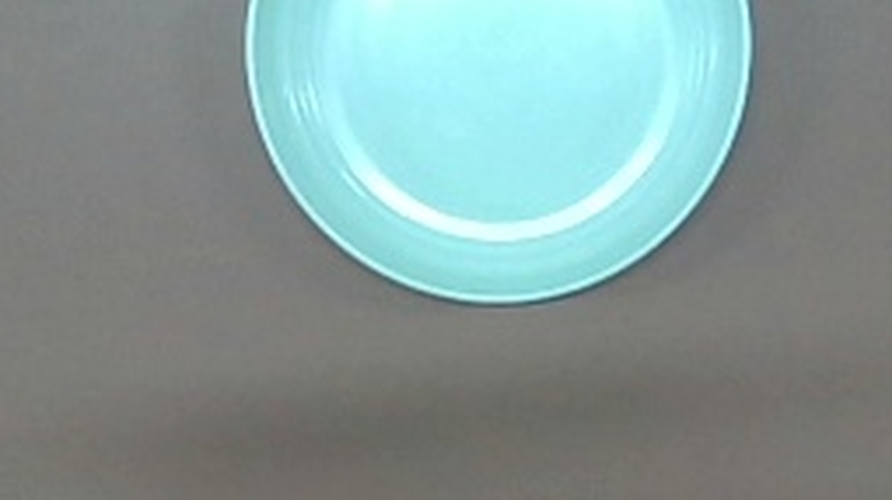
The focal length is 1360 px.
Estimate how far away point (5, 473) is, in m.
0.595
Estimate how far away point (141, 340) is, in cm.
58.3
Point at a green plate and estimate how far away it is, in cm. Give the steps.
Position in the image: (501, 50)
Endpoints: (246, 47), (753, 47)
Span in the image = 753 - 246 = 507 px
Real span ≈ 20.0 cm
Distance from the camera = focal length · real span / span in the image = 1360 · 20.0 / 507 = 53.6 cm
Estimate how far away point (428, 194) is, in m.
0.563
